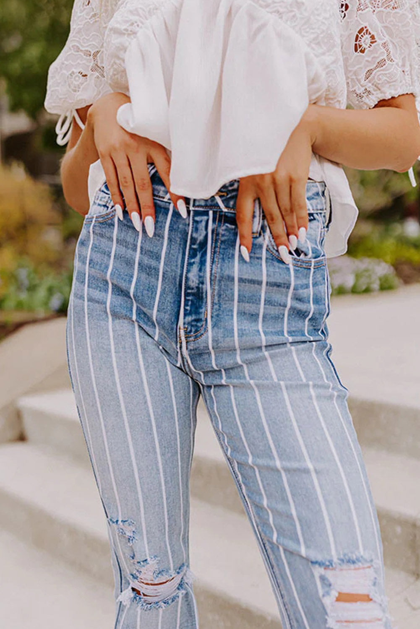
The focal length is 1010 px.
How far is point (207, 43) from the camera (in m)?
1.21
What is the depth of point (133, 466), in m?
1.23
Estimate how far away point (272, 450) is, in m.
1.16
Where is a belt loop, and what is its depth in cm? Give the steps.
Position in the image: (329, 207)
Endpoints: (325, 184), (329, 226)
Apparent size = sqrt((329 - 325)**2 + (226 - 184)**2) = 42 px
Physical size ~ 5.3 cm
Distance = focal length * physical size / apparent size = 1010 * 5.3 / 42 = 127.5 cm
